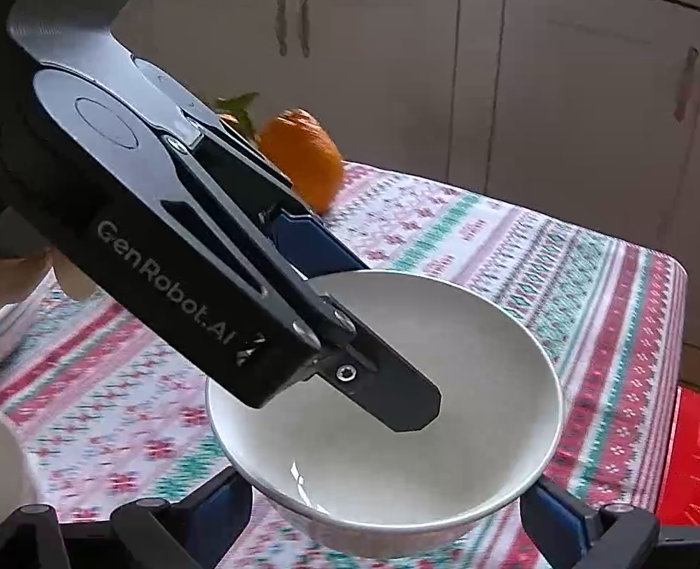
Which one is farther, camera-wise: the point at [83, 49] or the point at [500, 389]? the point at [500, 389]
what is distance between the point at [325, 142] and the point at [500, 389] roughly 33.0 centimeters
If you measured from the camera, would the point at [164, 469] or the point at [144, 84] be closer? the point at [144, 84]
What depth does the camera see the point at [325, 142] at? roughly 44.6 centimeters
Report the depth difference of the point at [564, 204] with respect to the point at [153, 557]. roughly 93.6 centimeters
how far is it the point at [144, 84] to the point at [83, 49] roughly 2.6 centimeters
